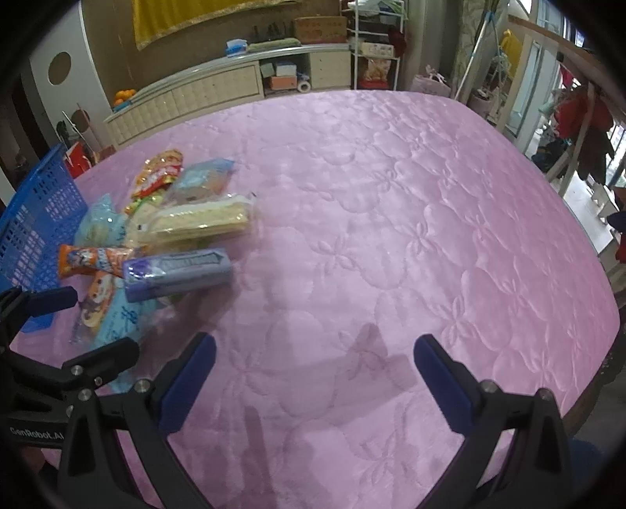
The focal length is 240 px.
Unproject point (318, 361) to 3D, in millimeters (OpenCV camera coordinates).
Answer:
(3, 58, 138)

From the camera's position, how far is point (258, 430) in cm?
11.7

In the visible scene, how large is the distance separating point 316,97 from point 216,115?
0.568 feet

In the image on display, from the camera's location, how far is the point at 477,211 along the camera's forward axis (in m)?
0.207

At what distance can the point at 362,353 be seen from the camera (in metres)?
0.141

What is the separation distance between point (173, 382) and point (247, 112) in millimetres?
391

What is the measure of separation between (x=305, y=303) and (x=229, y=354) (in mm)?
60

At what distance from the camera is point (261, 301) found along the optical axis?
15.7cm

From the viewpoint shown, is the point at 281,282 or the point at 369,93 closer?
the point at 281,282

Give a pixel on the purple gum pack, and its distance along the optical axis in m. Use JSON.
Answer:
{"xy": [175, 269], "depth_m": 0.134}

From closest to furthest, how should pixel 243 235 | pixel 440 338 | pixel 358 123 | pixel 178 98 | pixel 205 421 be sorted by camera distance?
1. pixel 205 421
2. pixel 440 338
3. pixel 243 235
4. pixel 358 123
5. pixel 178 98

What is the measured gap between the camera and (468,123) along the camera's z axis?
12.42 inches

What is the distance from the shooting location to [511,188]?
23.3 cm

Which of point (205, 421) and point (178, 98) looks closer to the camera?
point (205, 421)

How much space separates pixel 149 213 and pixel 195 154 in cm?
12.8

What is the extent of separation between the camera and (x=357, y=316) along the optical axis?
0.155 m

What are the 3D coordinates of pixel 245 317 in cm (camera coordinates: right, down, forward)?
(-4.4, 3.4, 15.2)

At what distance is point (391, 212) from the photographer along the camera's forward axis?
20.1cm
